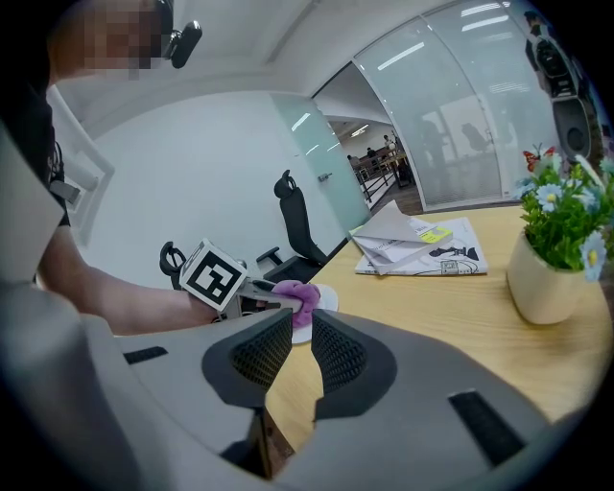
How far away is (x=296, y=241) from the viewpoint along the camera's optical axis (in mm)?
1166

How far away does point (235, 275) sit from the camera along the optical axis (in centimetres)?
17.1

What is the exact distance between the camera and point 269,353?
0.250 feet

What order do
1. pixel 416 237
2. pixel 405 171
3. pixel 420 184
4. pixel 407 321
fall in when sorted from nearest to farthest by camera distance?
pixel 407 321, pixel 416 237, pixel 420 184, pixel 405 171

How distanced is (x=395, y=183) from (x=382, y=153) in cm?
107.0

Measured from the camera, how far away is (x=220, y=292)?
0.161m

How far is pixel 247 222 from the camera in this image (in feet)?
4.209

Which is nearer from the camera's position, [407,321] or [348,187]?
[407,321]

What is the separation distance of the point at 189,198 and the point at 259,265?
2.807 feet

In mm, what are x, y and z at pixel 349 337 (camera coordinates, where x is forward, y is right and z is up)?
(68, 25, -52)

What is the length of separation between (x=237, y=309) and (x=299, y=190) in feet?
2.729

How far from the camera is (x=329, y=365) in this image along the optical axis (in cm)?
7.8

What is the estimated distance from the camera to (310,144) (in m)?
1.726

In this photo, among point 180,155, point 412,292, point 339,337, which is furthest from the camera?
point 180,155

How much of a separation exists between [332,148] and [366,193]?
4.905 ft

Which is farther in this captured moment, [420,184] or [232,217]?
[420,184]

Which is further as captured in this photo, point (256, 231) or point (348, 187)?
point (348, 187)

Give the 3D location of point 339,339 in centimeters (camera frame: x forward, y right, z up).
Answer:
(7.4, 2.1, -5.7)

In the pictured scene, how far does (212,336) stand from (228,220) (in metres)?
1.297

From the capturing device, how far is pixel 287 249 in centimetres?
150.0

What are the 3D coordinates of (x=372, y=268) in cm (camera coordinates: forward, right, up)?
(30.0, 15.3, -5.9)

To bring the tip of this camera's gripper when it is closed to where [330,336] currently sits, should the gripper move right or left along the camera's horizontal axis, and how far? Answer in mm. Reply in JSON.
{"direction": "right", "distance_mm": 24}

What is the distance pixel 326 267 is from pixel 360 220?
6.509 ft

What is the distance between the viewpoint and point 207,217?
3.552 ft

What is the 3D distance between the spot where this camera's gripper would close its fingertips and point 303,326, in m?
0.181

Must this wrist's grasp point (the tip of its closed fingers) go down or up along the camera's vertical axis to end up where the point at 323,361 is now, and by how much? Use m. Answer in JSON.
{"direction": "down", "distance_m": 0.031}

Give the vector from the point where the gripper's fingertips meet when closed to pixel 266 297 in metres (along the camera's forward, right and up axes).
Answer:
(0.095, -0.048, -0.030)
